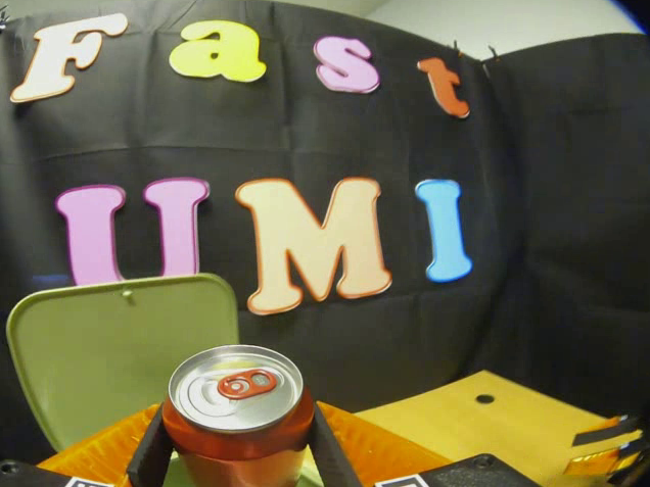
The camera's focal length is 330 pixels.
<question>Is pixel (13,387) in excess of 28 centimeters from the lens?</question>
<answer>Yes.</answer>
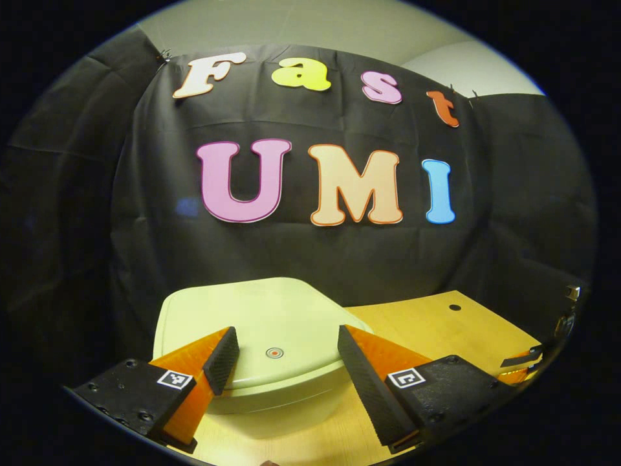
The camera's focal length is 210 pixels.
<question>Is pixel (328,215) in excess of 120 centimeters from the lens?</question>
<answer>No.</answer>
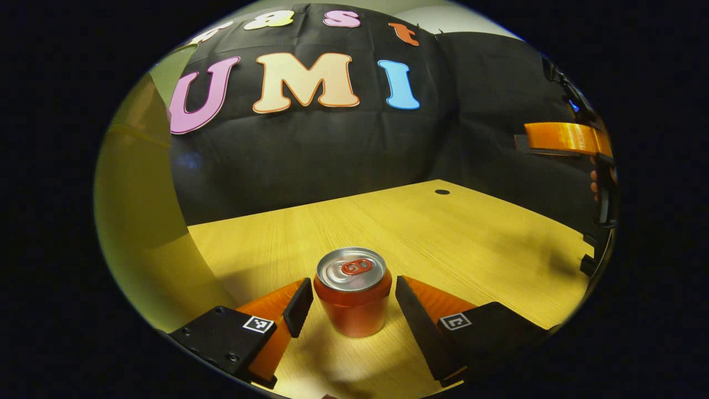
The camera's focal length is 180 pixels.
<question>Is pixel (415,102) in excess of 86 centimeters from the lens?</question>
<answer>No.</answer>
